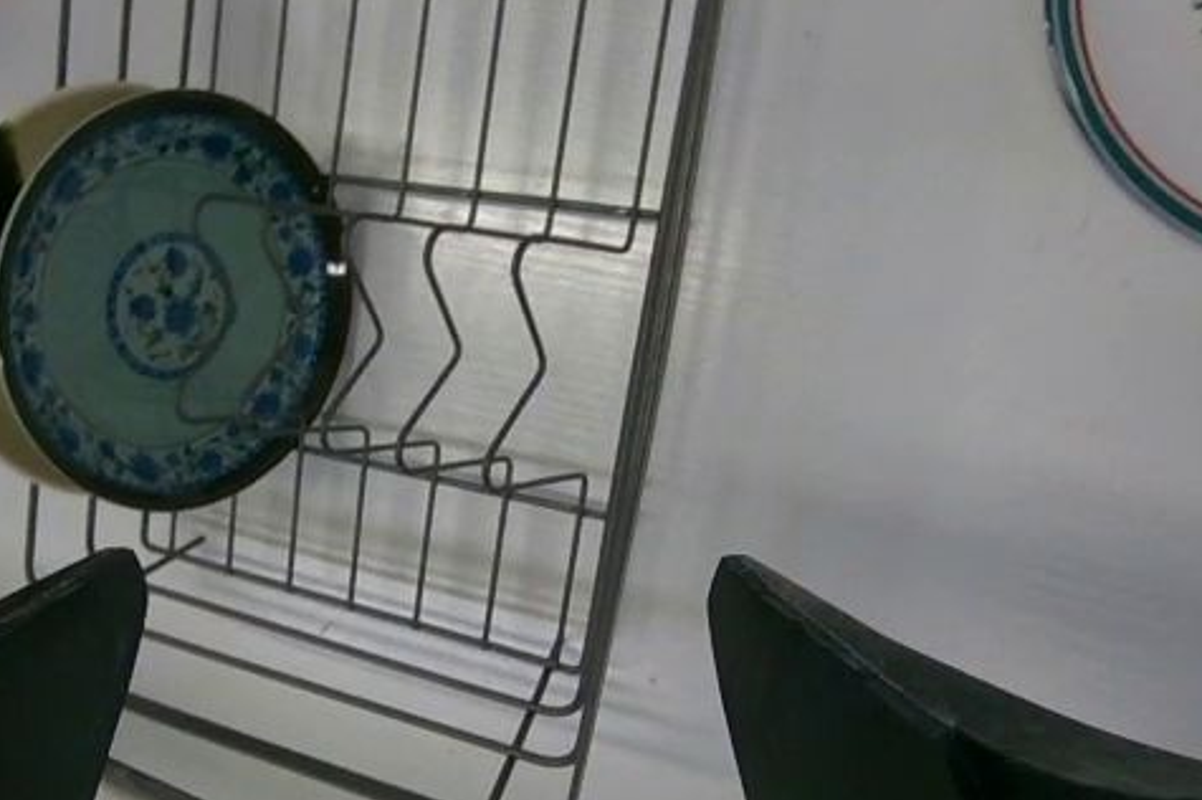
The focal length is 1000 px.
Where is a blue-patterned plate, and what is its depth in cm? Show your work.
Position in the image: (170, 277)
Edge pixels: (172, 92), (172, 510)
Size in the image = 510 - 92 = 418 px
Physical size ≈ 14.7 cm
Distance from the camera = focal length × physical size / size in the image = 1000 × 14.7 / 418 = 35.2 cm
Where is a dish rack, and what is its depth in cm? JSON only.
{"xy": [479, 26], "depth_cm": 37.5}
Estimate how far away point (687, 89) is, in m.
0.349
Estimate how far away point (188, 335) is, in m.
0.364
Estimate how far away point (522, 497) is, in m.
0.395
